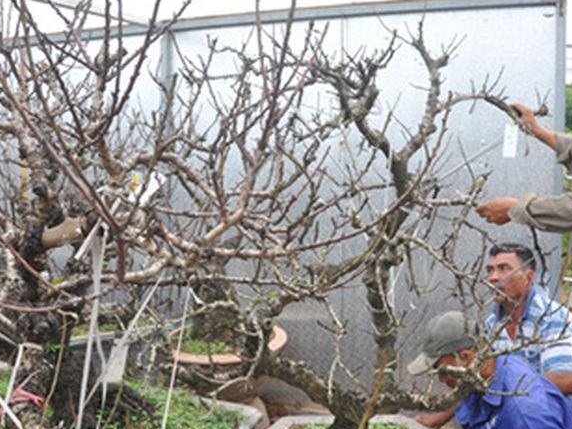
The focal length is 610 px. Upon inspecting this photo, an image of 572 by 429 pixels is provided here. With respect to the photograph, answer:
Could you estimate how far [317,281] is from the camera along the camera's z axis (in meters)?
1.58

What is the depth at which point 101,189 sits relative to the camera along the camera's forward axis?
1.35 metres

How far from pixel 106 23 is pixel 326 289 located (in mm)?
729

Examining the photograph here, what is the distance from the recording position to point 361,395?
89.3 inches

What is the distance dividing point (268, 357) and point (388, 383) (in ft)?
1.69

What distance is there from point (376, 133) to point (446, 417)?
1.44 m

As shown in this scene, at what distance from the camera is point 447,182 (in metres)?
4.42

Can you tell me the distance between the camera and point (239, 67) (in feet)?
14.3

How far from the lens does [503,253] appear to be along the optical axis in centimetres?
305

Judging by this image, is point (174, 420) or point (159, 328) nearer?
point (159, 328)

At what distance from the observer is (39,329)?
194 cm

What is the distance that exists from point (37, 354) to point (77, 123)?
1212 millimetres

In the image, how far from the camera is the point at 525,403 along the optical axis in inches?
88.8

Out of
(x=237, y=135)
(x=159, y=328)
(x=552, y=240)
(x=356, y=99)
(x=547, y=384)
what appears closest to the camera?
(x=237, y=135)

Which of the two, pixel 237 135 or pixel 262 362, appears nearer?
pixel 237 135

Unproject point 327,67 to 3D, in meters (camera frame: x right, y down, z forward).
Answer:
(0.19, -0.69, 2.88)

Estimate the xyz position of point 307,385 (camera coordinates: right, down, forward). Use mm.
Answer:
(75, 605, 2171)

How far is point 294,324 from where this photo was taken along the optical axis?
4987 mm

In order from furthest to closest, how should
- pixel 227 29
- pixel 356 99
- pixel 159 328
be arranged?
pixel 227 29 → pixel 356 99 → pixel 159 328

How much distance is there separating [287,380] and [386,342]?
19.4 inches

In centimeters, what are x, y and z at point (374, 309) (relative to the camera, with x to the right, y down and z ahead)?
(41, 44, 287)

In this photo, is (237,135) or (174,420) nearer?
(237,135)

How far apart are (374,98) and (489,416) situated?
4.97 feet
